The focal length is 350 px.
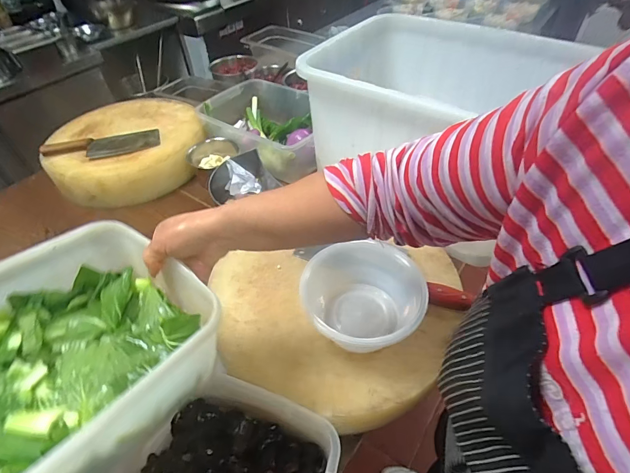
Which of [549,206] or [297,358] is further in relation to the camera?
[297,358]

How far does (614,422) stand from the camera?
0.602 feet

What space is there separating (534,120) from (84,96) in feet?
6.071

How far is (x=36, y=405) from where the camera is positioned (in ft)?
1.020

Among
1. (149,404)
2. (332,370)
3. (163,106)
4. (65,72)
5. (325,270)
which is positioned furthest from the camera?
(65,72)

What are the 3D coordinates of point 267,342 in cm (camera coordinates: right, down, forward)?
(-7.0, 15.6, 51.7)

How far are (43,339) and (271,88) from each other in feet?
2.991

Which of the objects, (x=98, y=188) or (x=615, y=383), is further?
(x=98, y=188)

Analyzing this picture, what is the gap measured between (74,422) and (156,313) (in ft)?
0.397

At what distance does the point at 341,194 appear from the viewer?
34.6cm

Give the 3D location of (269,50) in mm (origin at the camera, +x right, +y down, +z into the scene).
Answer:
(-158, -645, 1216)

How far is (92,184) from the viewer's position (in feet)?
2.690

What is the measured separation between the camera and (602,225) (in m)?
0.194

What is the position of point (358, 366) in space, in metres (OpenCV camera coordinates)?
(0.061, 0.181, 0.493)

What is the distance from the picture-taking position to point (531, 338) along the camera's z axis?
0.215 meters

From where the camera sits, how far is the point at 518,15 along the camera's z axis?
1.400m

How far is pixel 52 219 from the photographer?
2.788 ft

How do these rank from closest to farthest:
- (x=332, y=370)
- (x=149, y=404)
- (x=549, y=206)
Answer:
(x=549, y=206), (x=149, y=404), (x=332, y=370)

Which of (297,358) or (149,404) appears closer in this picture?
(149,404)

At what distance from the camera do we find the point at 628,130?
0.180 m

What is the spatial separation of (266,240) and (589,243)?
0.272 meters

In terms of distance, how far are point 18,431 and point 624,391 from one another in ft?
1.391

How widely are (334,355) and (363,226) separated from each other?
0.233 meters
